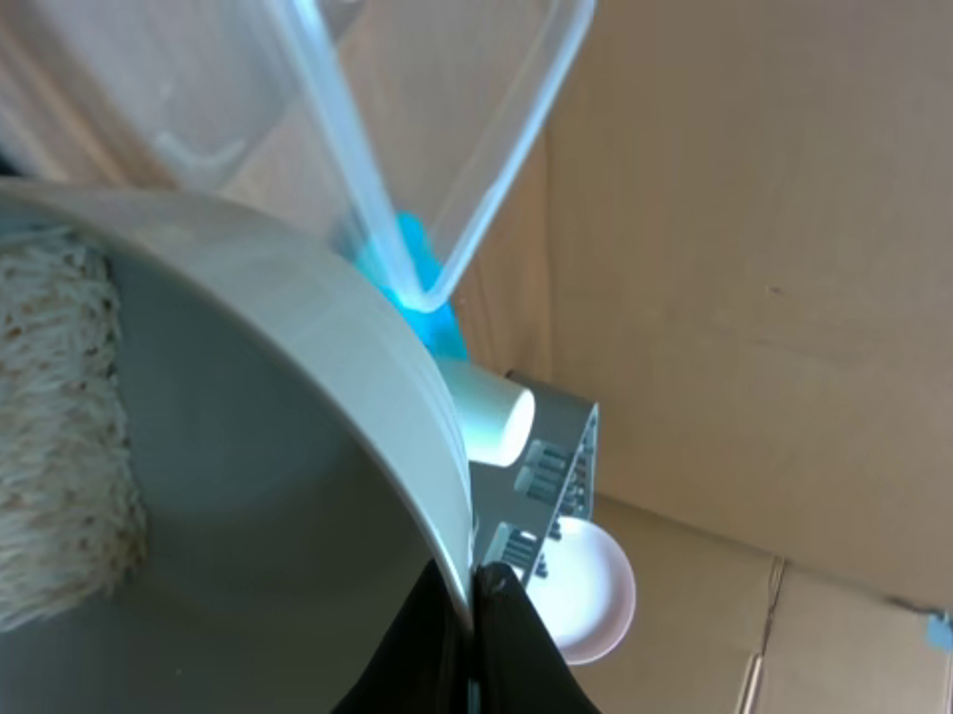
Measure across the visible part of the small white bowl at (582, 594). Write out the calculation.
True span ≈ 15.2 cm
Opposite edges: (557, 541), (617, 644)
Span in the image = √((617 − 557)² + (644 − 541)²) = 119 px
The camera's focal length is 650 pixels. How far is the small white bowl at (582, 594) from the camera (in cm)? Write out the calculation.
Depth = focal length × true span / span in the image = 650 × 15.2 / 119 = 83.0 cm
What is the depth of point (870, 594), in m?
1.165
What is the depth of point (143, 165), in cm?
21.4
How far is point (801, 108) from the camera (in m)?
0.492
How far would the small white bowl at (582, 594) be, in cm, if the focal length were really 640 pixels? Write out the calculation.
Depth = focal length × true span / span in the image = 640 × 15.2 / 119 = 81.7 cm
